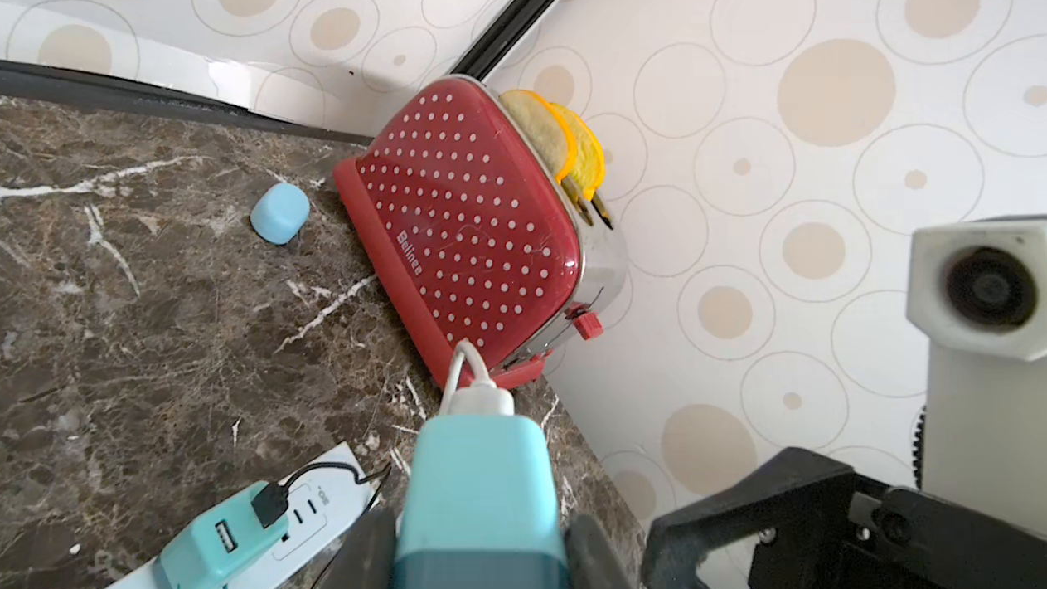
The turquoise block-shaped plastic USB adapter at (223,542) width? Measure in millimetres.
27 millimetres
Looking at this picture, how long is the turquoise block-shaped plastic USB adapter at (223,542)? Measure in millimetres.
62 millimetres
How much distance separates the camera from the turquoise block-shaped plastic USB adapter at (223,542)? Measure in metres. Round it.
0.23 metres
